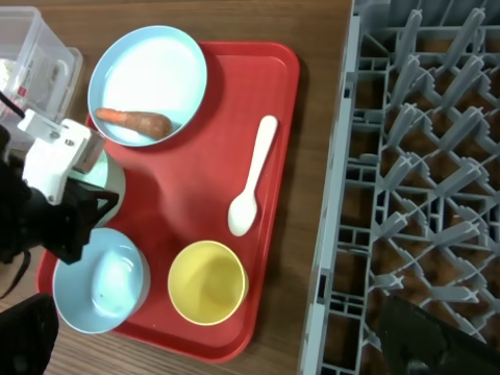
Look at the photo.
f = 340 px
Are the gripper's fingertips right or left of the carrot from this viewpoint? Answer: right
to avoid bumping into the red tray at (186, 173), should the gripper go left or right? Answer: right
